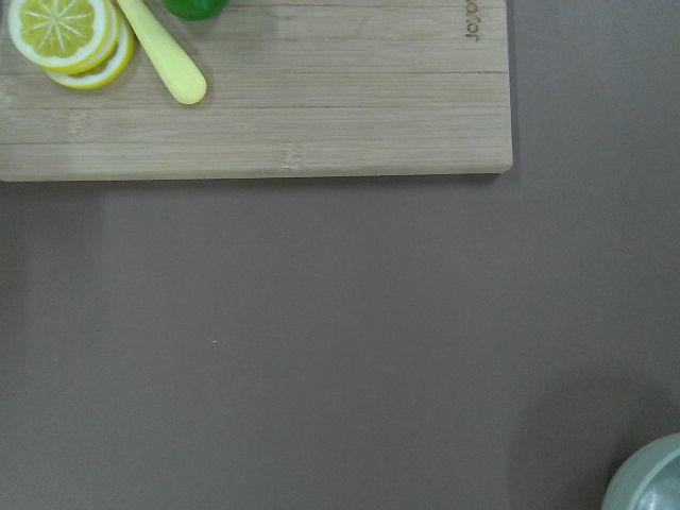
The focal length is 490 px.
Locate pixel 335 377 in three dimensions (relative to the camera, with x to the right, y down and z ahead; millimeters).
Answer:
(-3, 80, 326)

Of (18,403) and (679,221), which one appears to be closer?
(18,403)

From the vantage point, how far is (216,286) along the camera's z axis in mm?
324

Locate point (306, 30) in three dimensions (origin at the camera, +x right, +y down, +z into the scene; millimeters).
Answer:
(-22, -147, 320)

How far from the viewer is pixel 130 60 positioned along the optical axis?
312mm

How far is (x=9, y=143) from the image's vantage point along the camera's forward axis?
306 mm

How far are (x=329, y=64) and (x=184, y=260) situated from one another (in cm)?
15.9

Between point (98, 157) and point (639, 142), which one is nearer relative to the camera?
point (98, 157)

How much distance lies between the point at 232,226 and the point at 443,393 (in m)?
0.180

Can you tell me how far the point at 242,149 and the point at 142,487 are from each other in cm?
22.5

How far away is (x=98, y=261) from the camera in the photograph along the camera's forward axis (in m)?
0.320

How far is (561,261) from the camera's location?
1.115ft

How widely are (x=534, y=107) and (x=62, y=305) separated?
34.4 cm

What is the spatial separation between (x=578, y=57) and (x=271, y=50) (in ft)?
0.705

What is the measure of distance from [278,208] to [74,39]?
158 millimetres

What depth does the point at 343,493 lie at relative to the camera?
323mm

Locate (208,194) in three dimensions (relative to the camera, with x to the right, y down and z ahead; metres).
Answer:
(-0.087, -0.041, 0.327)

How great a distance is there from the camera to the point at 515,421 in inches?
13.07

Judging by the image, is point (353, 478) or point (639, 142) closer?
point (353, 478)

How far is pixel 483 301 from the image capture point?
0.335m

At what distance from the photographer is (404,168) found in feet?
1.057
